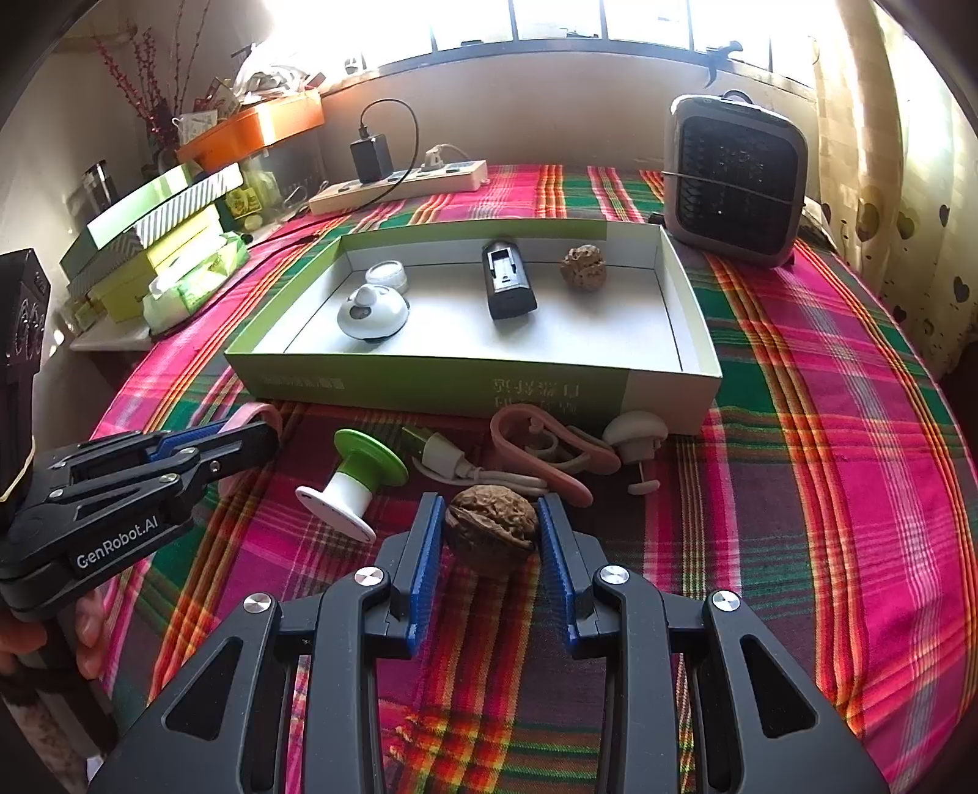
> For an observer way out past the white round gadget at pixel (375, 313) and the walnut at pixel (490, 524), facing the camera, which would be the foreground object, the white round gadget at pixel (375, 313) or the walnut at pixel (490, 524)?
the white round gadget
> Swiping on a touchscreen showing this image from the grey heater at pixel (735, 172) straight over to the power strip at pixel (459, 178), would the swipe go left or right?
left
> If the robot collected items in top-down order as shown in the photo, which of the white round gadget at pixel (375, 313) or the power strip at pixel (459, 178) would be collected earlier?
the power strip
> Which would a vertical shutter slit moving right-to-left across the frame expose last, the power strip at pixel (459, 178) or the grey heater at pixel (735, 172)?
the power strip
> Suppose the white round gadget at pixel (375, 313) and the power strip at pixel (459, 178) were shifted, keeping their distances from the camera, so it looked straight through both. Which would be in front, the white round gadget at pixel (375, 313) or the power strip at pixel (459, 178)?
the white round gadget
> If a point cloud filter discards everything beyond a cutoff distance, which of the walnut at pixel (490, 524) or the power strip at pixel (459, 178) could survive while the other is cut?
the walnut
